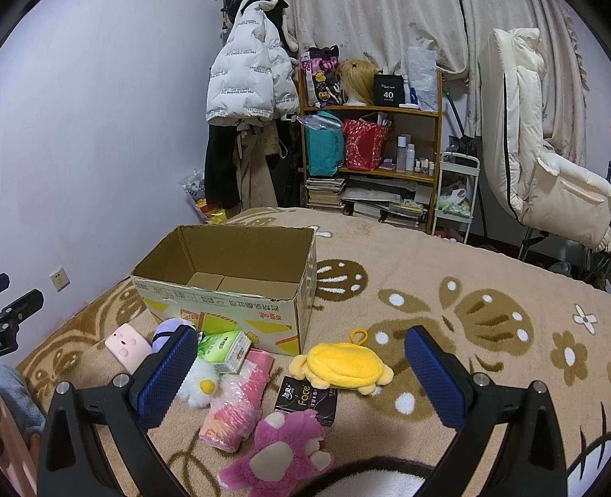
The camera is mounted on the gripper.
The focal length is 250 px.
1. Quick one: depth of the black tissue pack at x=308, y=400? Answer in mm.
221 mm
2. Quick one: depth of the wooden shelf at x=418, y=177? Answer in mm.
1042 mm
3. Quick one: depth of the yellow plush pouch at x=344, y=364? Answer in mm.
224 mm
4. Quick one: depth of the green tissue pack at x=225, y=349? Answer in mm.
252 mm
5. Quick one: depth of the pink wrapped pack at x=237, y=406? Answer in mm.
214 mm
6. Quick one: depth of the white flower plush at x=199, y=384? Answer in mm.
211 mm
